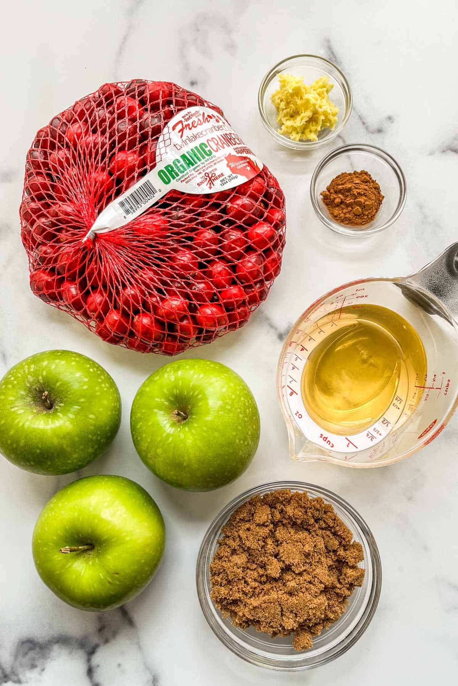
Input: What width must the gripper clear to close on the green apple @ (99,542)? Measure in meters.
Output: 0.080 m.
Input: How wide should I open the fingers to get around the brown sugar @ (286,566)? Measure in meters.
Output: 0.090 m.
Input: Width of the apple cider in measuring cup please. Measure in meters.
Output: 0.080 m.
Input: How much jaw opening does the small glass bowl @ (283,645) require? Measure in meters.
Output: 0.116 m.
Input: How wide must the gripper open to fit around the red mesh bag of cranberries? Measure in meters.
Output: 0.169 m.
